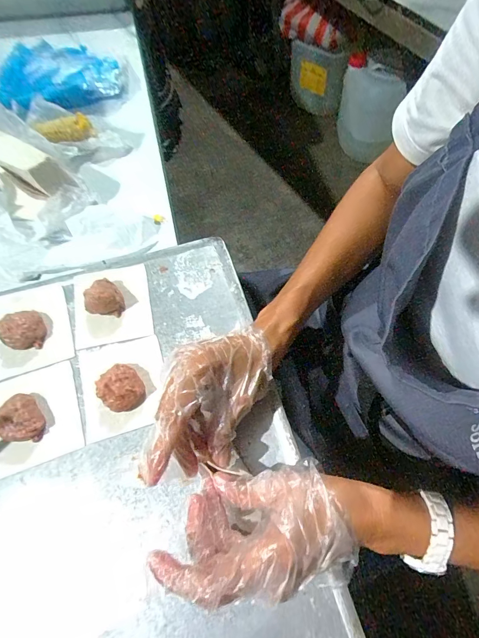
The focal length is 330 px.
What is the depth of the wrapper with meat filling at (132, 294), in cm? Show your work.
Edge pixels: (74, 311), (149, 298)
True span ≈ 7.6 cm
Apparent span = sqrt((149 - 74)^2 + (311 - 298)^2) = 76 px
Distance = focal length * true span / apparent span = 330 * 7.6 / 76 = 33.0 cm
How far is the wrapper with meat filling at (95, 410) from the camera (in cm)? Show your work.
Edge pixels: (154, 335), (87, 443)
True span ≈ 11.5 cm
Apparent span = sqrt((154 - 87)^2 + (443 - 335)^2) = 127 px
Distance = focal length * true span / apparent span = 330 * 11.5 / 127 = 29.9 cm
